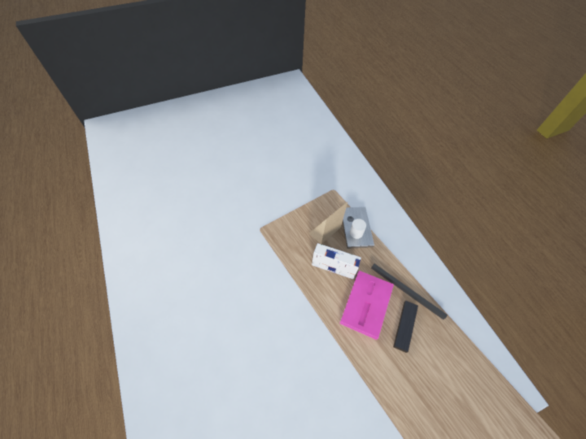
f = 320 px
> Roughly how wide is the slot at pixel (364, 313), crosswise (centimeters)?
1.1 cm
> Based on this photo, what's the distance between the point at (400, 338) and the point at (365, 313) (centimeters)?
7.5 cm
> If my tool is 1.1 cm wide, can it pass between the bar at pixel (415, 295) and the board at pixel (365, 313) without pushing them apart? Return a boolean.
false
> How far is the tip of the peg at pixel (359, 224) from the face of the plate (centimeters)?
3.4 cm
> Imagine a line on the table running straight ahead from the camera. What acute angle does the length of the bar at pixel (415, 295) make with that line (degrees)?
52°
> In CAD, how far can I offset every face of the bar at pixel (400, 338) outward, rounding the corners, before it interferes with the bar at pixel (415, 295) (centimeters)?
1.1 cm
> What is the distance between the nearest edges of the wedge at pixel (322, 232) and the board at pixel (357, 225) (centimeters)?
0.6 cm
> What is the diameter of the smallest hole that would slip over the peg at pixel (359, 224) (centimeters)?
2.9 cm
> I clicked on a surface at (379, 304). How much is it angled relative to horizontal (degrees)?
0°
